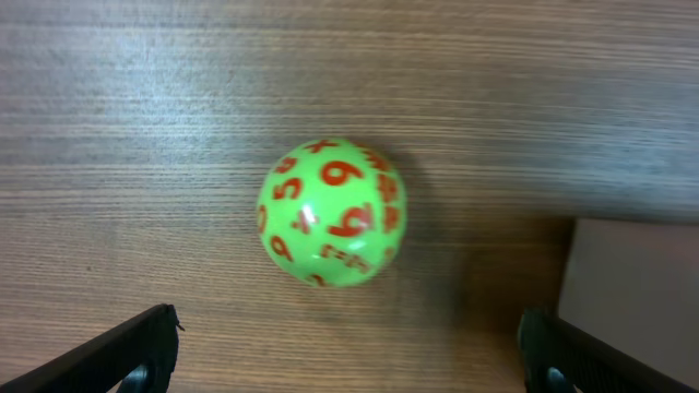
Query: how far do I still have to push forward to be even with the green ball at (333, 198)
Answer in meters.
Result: about 0.046 m
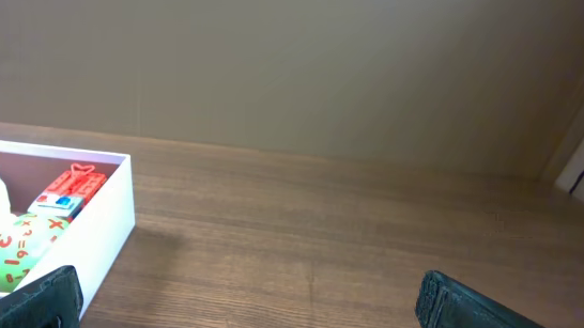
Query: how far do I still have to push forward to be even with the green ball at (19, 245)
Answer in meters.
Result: about 0.122 m
